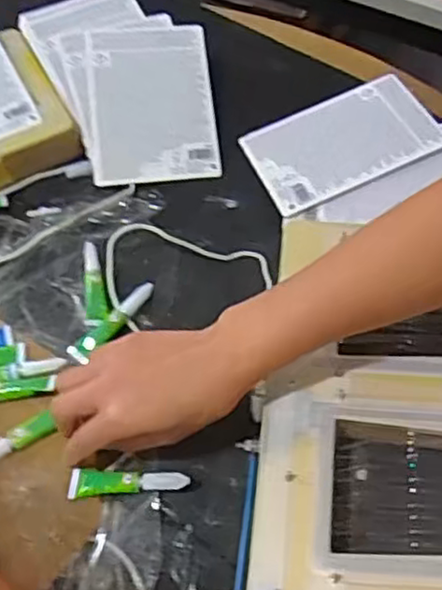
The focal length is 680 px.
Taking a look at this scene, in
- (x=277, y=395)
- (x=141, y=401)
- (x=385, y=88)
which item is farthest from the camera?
(x=385, y=88)

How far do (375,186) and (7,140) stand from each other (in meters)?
0.334

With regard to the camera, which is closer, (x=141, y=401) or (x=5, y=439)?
(x=141, y=401)

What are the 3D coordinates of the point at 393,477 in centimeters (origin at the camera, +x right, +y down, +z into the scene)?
(11.6, 12.1, 44.3)

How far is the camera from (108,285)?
22.28 inches

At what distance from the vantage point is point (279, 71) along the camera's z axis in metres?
0.698

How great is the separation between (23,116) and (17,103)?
0.017 metres

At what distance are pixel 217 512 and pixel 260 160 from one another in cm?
32.3

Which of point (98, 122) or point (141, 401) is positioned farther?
point (98, 122)

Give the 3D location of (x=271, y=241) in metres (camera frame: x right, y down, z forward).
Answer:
(0.045, -0.046, 0.587)

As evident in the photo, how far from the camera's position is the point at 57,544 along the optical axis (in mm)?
463

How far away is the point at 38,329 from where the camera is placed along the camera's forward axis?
0.562 meters

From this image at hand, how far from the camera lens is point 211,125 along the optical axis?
651 millimetres

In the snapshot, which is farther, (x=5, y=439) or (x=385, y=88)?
(x=385, y=88)

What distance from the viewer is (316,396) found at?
18.40 inches

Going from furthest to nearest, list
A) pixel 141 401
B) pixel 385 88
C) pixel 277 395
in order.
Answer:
pixel 385 88, pixel 277 395, pixel 141 401

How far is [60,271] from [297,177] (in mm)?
224

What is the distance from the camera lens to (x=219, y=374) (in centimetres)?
43.0

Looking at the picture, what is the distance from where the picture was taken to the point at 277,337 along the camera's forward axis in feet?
1.379

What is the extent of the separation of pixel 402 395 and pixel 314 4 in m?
0.570

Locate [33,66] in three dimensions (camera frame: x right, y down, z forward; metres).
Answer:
(-0.180, -0.222, 0.676)

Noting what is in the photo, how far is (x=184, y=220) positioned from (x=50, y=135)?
0.150m

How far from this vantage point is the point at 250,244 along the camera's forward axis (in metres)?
0.584
